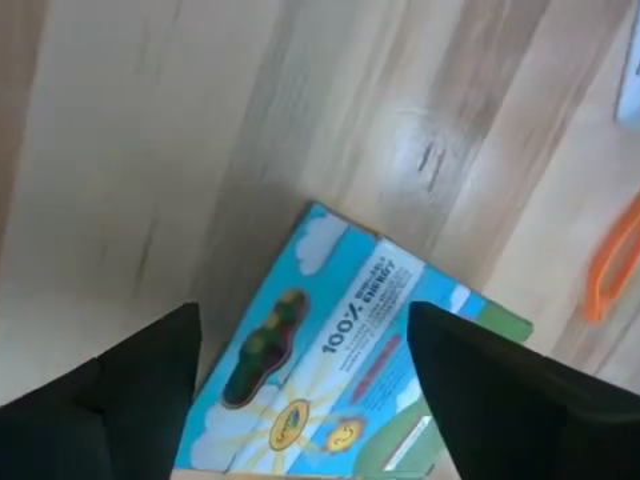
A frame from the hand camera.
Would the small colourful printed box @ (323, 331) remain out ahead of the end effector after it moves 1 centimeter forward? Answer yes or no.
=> Yes.
